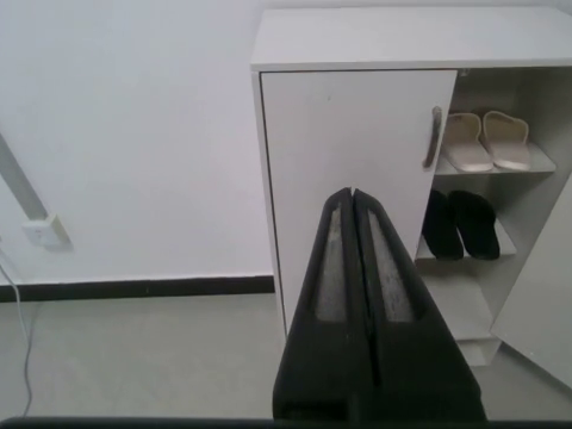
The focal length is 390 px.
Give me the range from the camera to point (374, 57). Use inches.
Approximately 17.1 in.
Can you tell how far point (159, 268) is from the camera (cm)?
Somewhere near 103.4 cm.
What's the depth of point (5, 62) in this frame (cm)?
Maybe 71.6 cm.
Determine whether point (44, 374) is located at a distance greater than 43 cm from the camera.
yes
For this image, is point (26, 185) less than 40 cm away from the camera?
no
